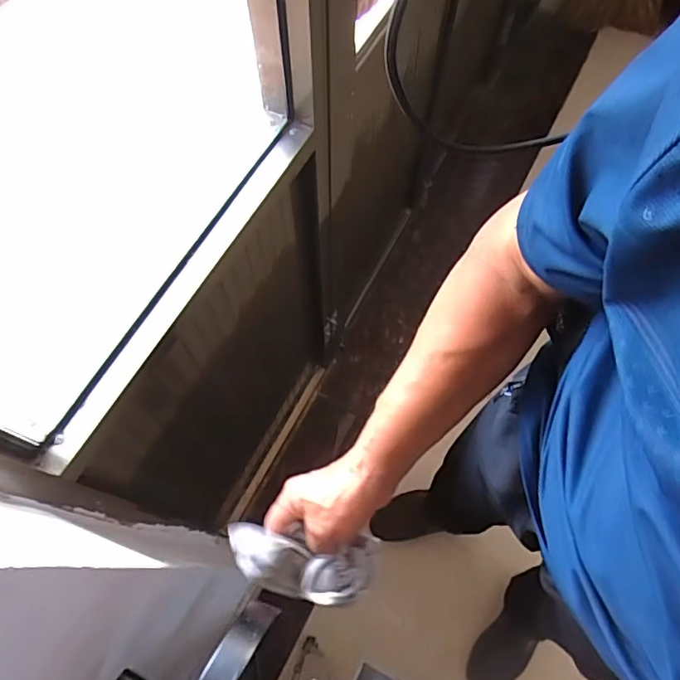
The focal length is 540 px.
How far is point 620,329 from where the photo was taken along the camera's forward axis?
258 millimetres

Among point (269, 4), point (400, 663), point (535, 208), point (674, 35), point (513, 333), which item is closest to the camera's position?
point (674, 35)

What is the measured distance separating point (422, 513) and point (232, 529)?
709 millimetres

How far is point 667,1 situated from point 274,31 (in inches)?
72.30

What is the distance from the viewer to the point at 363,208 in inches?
60.82

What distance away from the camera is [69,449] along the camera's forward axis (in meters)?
0.504

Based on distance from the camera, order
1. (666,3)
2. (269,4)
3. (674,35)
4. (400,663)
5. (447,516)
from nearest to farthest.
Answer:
(674,35) → (269,4) → (447,516) → (400,663) → (666,3)

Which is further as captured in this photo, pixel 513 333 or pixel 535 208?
pixel 513 333

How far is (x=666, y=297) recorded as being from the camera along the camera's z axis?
0.783ft

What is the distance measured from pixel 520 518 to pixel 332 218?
113.5cm

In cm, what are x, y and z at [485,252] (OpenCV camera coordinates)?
(11.2, -6.7, 41.7)

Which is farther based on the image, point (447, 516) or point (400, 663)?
point (400, 663)

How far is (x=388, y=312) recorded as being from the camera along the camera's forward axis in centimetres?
149.8

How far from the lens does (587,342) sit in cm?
39.0

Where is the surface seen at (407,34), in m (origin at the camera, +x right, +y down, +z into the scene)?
(0.153, -0.690, 1.224)

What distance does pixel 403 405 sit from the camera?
456mm

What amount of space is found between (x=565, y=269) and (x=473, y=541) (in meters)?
1.025

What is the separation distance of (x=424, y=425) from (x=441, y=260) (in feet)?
4.176

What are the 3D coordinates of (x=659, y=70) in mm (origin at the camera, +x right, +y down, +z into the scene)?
(135, -114, 229)

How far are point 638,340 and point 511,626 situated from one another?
1.074m

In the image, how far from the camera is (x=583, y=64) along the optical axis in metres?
1.928

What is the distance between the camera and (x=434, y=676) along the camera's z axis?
125.5 centimetres

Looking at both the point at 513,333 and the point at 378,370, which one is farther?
the point at 378,370
